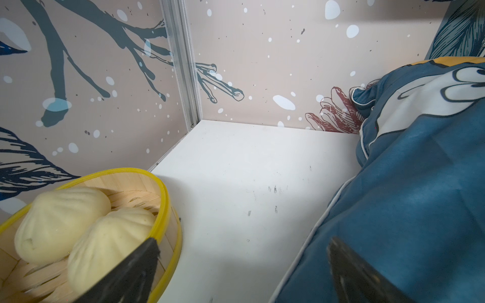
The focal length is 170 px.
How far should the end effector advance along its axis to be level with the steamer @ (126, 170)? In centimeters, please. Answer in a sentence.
The gripper's remaining advance to be level with the steamer @ (126, 170) is 13 centimeters.
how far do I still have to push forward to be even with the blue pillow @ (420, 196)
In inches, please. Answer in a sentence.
The axial distance from the jaws to the blue pillow @ (420, 196) is 1 inch.
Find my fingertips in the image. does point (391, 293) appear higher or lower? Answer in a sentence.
Point (391, 293) is lower in the image.
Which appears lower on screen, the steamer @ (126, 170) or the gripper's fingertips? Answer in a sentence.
The gripper's fingertips are lower in the image.
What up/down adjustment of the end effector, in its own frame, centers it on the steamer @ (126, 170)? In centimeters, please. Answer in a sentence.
In the tool frame, the vertical correction needed to align with the steamer @ (126, 170) is 4 centimeters down.
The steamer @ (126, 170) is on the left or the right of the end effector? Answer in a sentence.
With respect to the fingers, the steamer @ (126, 170) is located on the left.
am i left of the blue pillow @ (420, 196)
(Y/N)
Y
